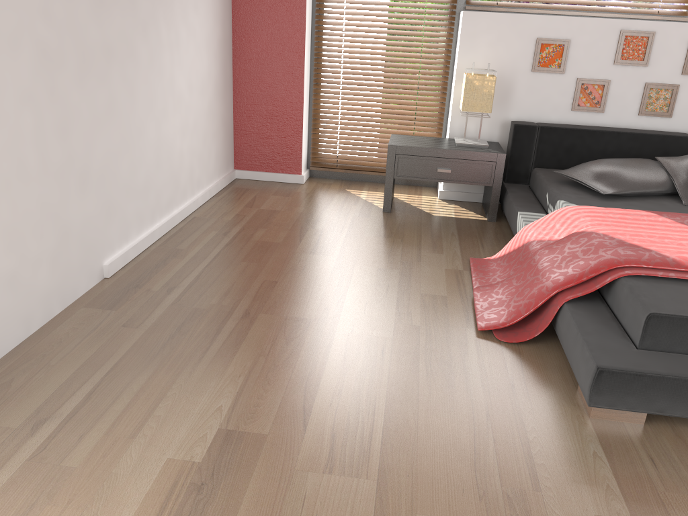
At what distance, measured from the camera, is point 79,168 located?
232cm

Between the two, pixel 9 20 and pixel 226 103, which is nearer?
pixel 9 20

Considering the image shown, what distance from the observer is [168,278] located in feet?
8.60

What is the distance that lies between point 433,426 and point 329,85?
9.95 feet

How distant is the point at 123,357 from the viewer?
2.01 meters

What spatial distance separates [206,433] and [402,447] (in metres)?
0.55

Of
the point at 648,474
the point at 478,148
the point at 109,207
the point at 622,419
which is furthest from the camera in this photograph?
the point at 478,148

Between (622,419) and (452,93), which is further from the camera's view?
(452,93)

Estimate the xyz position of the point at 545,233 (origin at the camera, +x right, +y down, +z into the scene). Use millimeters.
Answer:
(919, -112, 2711)

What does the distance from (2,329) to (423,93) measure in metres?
3.08

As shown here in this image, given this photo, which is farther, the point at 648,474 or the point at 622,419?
the point at 622,419

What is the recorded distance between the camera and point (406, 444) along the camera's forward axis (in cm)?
166

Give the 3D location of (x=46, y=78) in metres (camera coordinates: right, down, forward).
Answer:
(-1.03, -0.62, 2.06)

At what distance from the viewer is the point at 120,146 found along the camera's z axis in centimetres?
262

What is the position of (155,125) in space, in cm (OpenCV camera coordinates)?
(-93, -65, 296)

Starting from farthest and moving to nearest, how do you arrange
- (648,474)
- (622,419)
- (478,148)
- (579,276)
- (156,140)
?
1. (478,148)
2. (156,140)
3. (579,276)
4. (622,419)
5. (648,474)

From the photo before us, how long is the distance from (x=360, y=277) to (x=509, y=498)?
140cm

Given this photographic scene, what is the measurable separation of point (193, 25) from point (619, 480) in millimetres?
3002

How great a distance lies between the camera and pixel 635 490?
1.54 meters

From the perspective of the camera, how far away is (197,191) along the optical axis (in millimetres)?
3622

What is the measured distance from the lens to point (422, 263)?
2951 millimetres

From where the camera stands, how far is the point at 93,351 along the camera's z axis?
2.03 metres

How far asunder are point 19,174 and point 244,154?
94.1 inches
